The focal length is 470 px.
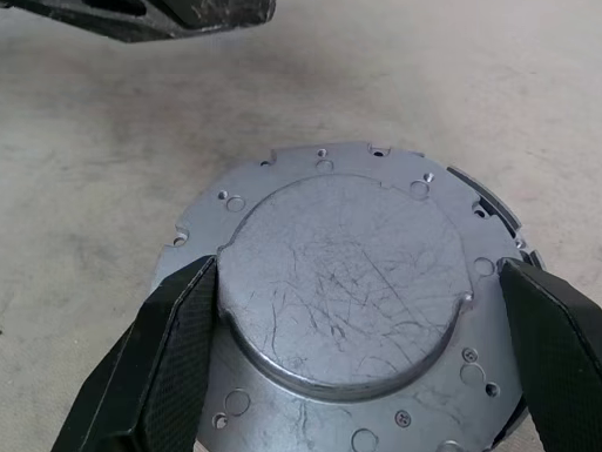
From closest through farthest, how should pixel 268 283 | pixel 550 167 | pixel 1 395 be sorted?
pixel 268 283 → pixel 1 395 → pixel 550 167

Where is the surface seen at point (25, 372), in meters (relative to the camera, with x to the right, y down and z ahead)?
(-0.077, 0.041, 0.132)

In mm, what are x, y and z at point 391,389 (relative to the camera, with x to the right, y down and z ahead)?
(17, 30, 86)

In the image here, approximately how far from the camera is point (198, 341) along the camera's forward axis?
0.282ft

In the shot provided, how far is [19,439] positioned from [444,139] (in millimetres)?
171

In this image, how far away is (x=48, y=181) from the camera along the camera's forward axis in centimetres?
17.5

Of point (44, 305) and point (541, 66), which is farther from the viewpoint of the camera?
point (541, 66)

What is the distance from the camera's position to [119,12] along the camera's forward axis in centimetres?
9.1

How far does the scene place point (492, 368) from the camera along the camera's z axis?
8.9 cm

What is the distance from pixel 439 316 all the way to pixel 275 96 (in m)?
0.138

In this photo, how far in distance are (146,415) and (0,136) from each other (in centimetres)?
17.5

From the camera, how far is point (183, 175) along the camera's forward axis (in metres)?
0.175

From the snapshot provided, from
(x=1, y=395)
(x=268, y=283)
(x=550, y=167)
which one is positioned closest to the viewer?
(x=268, y=283)

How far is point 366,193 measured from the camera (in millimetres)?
111

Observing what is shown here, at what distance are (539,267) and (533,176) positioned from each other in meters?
0.078

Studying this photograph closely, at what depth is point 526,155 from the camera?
17.9 centimetres

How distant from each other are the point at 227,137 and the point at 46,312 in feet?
0.295

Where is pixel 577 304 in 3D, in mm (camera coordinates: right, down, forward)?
(48, 14, 79)

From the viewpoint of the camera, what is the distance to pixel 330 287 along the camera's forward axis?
0.319 feet

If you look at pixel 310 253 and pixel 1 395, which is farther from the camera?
pixel 1 395

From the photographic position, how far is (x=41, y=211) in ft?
0.545

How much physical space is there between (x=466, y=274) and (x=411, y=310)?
16 mm

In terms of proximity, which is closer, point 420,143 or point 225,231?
point 225,231
